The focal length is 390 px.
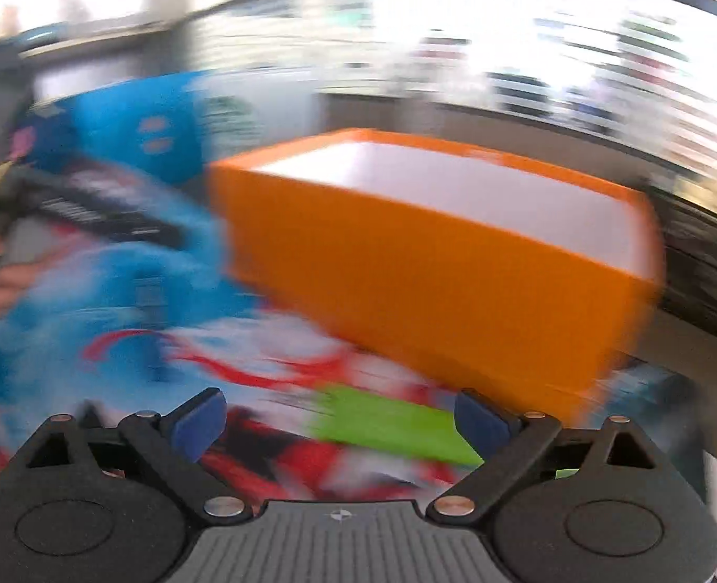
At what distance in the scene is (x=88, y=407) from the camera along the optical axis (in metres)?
0.196

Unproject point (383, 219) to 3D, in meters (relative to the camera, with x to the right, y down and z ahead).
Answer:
(0.013, -0.037, 0.199)

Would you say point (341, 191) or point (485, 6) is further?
point (485, 6)

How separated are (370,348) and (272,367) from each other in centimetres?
6.4

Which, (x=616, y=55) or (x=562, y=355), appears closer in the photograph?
(x=562, y=355)

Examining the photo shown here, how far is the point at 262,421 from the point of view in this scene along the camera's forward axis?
20.2cm

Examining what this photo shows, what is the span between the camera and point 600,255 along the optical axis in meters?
0.305

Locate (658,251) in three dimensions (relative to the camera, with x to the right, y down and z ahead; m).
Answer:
(0.298, -0.041, 0.302)

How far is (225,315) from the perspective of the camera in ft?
0.935

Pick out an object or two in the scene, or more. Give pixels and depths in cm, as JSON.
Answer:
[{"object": "orange box", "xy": [431, 271], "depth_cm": 19.5}, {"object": "green tube", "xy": [395, 425], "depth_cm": 19.9}]

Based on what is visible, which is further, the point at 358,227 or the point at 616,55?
the point at 616,55

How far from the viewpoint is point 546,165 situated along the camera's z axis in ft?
1.007

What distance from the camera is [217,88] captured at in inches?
14.05

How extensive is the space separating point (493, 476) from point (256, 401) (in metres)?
0.173

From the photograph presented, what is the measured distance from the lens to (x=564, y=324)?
0.533 ft

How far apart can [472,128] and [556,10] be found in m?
0.205

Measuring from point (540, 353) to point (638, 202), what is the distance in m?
0.191

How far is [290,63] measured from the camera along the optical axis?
0.620 meters
